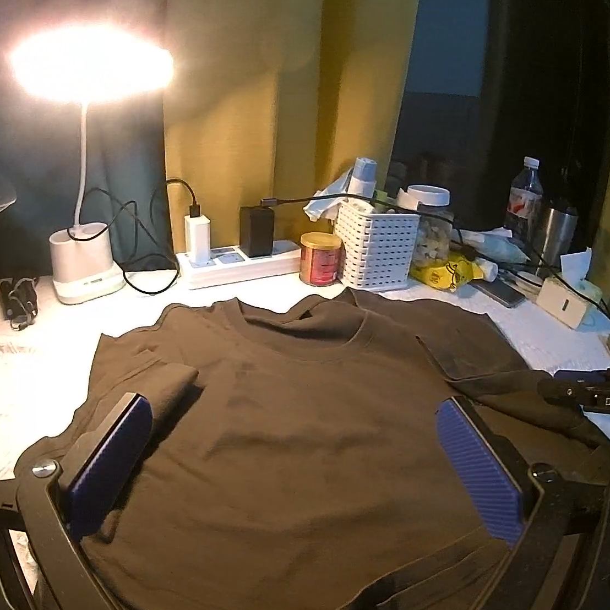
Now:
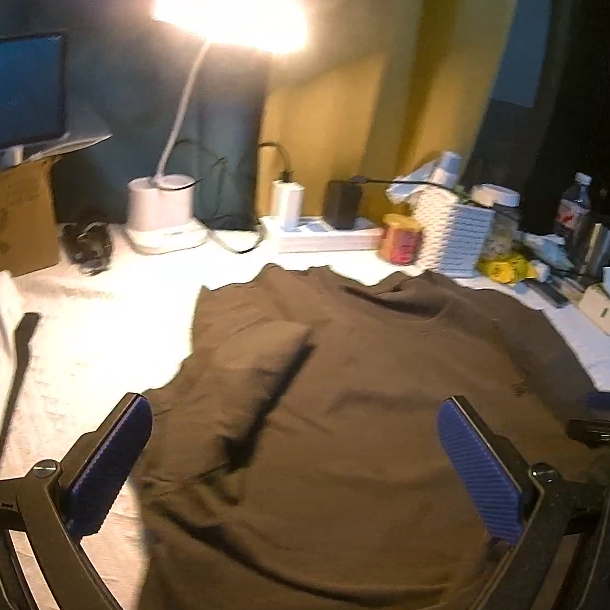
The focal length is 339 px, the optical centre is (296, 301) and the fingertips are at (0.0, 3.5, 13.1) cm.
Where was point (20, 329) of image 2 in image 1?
out of view
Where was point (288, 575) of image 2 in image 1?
out of view
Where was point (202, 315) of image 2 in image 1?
[99, 364]
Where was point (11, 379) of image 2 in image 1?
out of view
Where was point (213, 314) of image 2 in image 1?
[110, 362]
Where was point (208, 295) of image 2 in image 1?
[111, 342]
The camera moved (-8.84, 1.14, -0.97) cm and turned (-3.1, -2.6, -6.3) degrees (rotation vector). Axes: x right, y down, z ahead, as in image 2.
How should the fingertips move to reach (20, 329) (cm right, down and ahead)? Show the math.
Match in image 1: out of view, so can't triangulate
Estimated depth ≈ 22.6 cm
Right of the camera ≈ -24.4 cm
Down from the camera ≈ 2.5 cm
From the fingertips = (right, down, depth) - fingertips = (-24.4, 2.5, 22.6) - (0.0, 3.5, 13.1) = (-24.4, -1.0, 9.5) cm
Between the fingers? no
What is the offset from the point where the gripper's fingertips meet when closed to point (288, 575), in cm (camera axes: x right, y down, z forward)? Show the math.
Match in image 1: out of view, so can't triangulate
Estimated depth ≈ 13.4 cm
Right of the camera ≈ -0.4 cm
Down from the camera ≈ 14.3 cm
From the fingertips = (right, down, depth) - fingertips = (-0.4, 14.3, 13.4) - (0.0, 3.5, 13.1) = (-0.4, 10.8, 0.3) cm
Between the fingers? no
